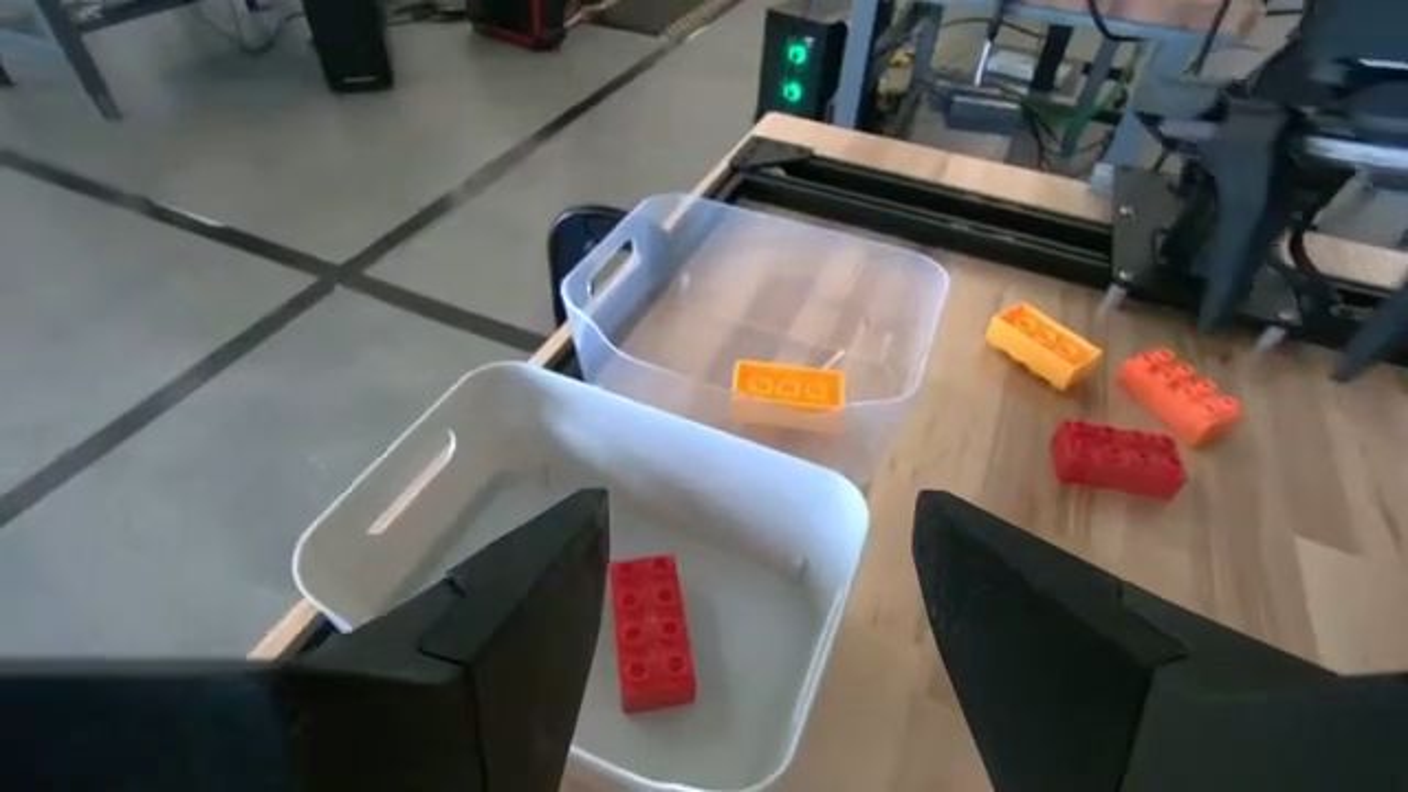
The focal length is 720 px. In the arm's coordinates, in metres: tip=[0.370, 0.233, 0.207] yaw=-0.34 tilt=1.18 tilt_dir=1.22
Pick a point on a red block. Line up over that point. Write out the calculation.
Red block: pixel (652, 630)
Where the gripper would land: below the image
Gap right in the image ≈ -0.030 m
Gap up in the image ≈ 0.090 m
Image right, in the arm's axes = (cos(yaw), sin(yaw)) = (cos(-0.34), sin(-0.34)) = (0.943, -0.333)
Image up, in the arm's axes = (-sin(yaw), cos(yaw)) = (0.333, 0.943)
Move = gap right × image right + gap up × image up = -0.030 × (0.943, -0.333) + 0.090 × (0.333, 0.943) = (0.002, 0.095) m
Goal = tip + move = (0.370, 0.233) + (0.002, 0.095) = (0.372, 0.328) m
Length of the move = √(0.002² + 0.095²) = 0.095 m
Lined up before the move (within 0.02 m)? 0.095 ≥ 0.02, so no
